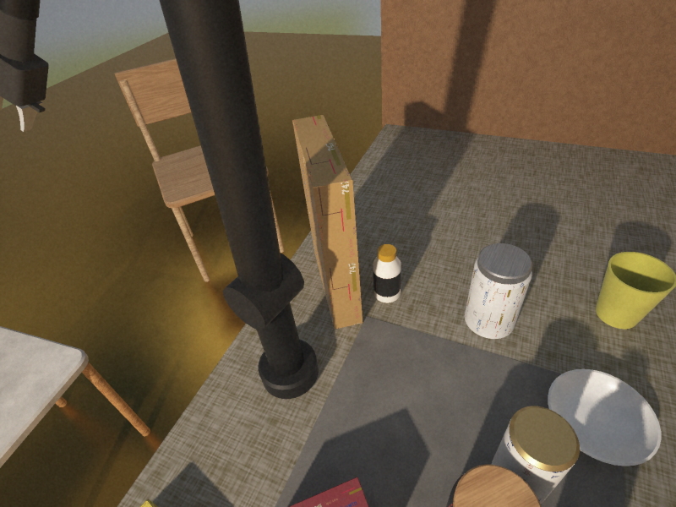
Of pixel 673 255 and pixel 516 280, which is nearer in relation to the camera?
pixel 516 280

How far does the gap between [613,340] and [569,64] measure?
651mm

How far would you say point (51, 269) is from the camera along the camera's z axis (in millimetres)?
2090

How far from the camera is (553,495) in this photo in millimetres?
480

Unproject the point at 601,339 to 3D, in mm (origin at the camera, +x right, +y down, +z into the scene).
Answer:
(403, 131, 627)

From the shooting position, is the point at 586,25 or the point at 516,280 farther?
the point at 586,25

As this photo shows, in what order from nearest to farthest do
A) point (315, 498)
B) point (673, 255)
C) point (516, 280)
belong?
1. point (315, 498)
2. point (516, 280)
3. point (673, 255)

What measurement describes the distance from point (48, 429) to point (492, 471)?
5.355 feet

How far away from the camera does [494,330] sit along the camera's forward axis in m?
0.623

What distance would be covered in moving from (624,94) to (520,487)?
3.036 feet

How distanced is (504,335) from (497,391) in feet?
0.308

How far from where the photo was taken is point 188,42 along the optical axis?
0.272 meters

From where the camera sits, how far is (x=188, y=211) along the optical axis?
2358 millimetres

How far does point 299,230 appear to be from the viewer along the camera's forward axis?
7.050 ft

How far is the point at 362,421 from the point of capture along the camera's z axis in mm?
564

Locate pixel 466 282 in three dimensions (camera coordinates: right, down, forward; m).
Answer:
(0.229, 0.052, 0.733)

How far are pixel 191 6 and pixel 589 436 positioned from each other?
2.048ft

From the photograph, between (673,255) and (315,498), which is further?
(673,255)

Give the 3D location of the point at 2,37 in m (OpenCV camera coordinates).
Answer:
(-0.472, -0.304, 0.576)

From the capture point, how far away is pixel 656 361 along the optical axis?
593mm

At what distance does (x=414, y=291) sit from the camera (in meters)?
0.729

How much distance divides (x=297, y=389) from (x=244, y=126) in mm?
393

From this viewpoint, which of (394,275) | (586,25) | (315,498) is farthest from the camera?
(586,25)
